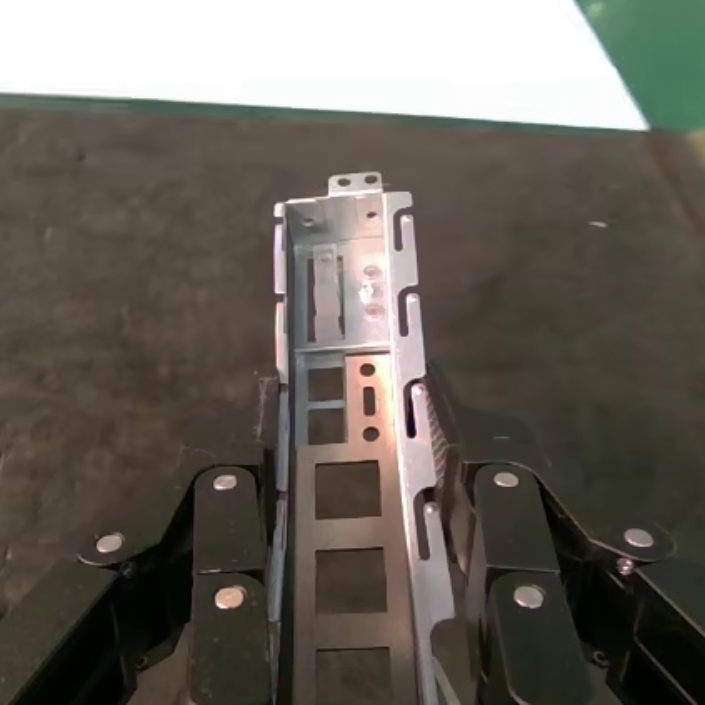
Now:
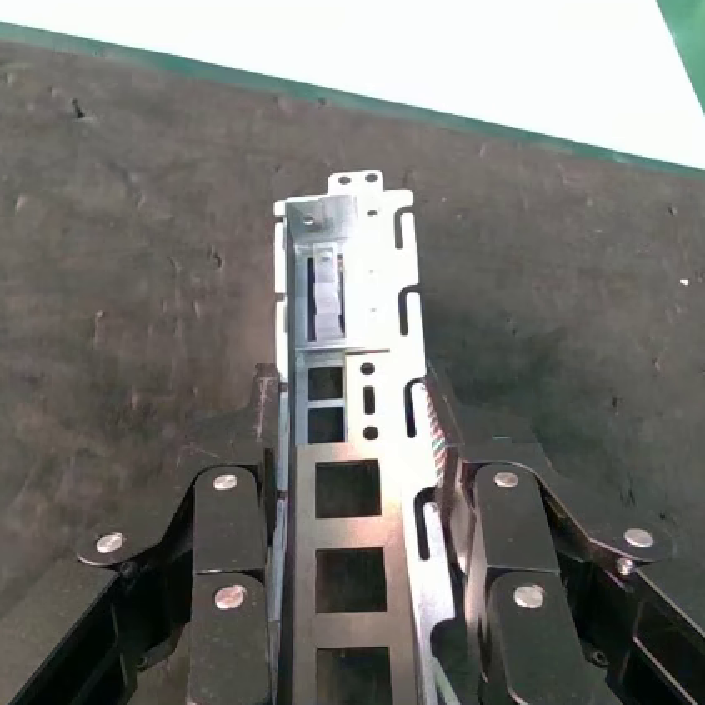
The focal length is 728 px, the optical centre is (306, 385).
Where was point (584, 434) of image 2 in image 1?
[524, 354]
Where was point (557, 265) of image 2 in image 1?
[487, 223]
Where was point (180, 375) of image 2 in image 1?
[196, 348]
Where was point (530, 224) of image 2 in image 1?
[461, 193]
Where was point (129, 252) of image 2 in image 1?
[141, 259]
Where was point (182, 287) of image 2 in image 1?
[186, 280]
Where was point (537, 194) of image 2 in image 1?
[463, 168]
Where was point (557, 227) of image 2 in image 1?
[483, 192]
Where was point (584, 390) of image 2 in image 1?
[520, 320]
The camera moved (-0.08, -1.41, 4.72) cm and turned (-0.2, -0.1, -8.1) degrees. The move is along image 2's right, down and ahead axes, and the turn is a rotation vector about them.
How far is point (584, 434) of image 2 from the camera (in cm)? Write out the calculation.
In image 1: (524, 354)
Lens distortion: small
Without the rotation = (524, 354) rotated by (0.2, 0.1, 8.1) degrees = (528, 383)
Shift in x = 528 - 584 = -56 px
Pixels from centre = 528 - 306 = 222 px
Depth = (focal length * move right - pixels from centre * move ahead) / shift = (728 * (-0.08) - 222 * 4.72) / (-56) = (-58.24 - 1047.84) / (-56) = -1106.08 / (-56) = 19.8 cm
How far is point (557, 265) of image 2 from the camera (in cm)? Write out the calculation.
In image 1: (487, 223)
Lens distortion: small
Without the rotation = (487, 223) rotated by (0.2, 0.1, 8.1) degrees = (510, 248)
Shift in x = 510 - 557 = -47 px
Pixels from centre = 510 - 306 = 204 px
Depth = (focal length * move right - pixels from centre * move ahead) / shift = (728 * (-0.08) - 204 * 4.72) / (-47) = (-58.24 - 962.88) / (-47) = -1021.12 / (-47) = 21.7 cm
